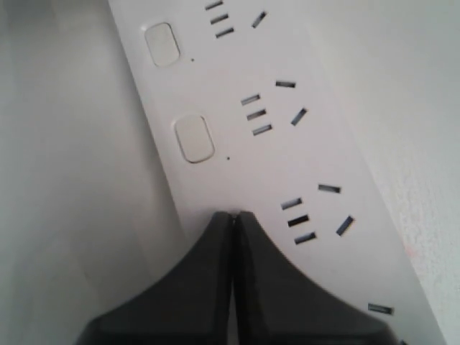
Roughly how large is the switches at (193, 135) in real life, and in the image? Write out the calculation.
Physical size ≈ 1.9 cm
Endpoints: (186, 116), (202, 161)
Size in pixels = √((202 - 186)² + (161 - 116)²) = 48 px
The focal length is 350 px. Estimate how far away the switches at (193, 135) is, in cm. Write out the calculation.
Distance from the camera = focal length · physical size / size in pixels = 350 · 1.9 / 48 = 13.9 cm
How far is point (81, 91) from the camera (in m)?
0.166
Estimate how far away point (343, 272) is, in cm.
12.5
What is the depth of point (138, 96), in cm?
16.2
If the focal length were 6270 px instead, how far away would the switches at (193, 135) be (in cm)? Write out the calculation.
Distance from the camera = focal length · physical size / size in pixels = 6270 · 1.9 / 48 = 248.2 cm
